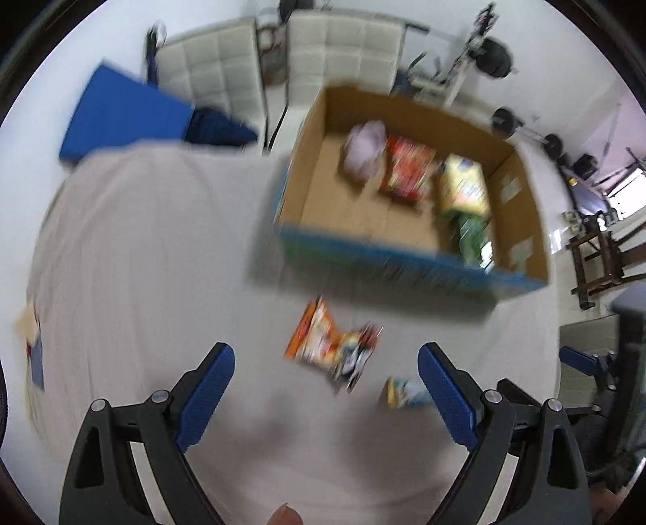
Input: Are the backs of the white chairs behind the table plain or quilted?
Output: Quilted
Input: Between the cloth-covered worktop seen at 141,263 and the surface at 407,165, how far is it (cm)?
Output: The vector from the surface at 407,165 to the cloth-covered worktop seen at 141,263 has a length of 41 cm.
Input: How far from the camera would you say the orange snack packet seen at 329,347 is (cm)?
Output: Measured from the camera, the orange snack packet seen at 329,347 is 27 cm away.
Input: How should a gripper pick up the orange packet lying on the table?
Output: Pinch it gently across its middle so the wrapper and its contents aren't crushed.
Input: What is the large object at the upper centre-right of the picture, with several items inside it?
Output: An open cardboard box
